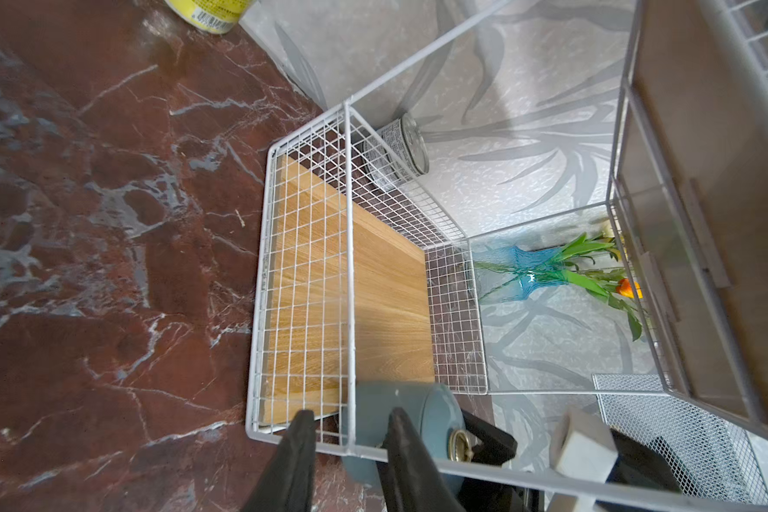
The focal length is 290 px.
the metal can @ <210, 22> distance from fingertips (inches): 10.0
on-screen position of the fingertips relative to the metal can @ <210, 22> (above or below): below
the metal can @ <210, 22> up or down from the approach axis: up
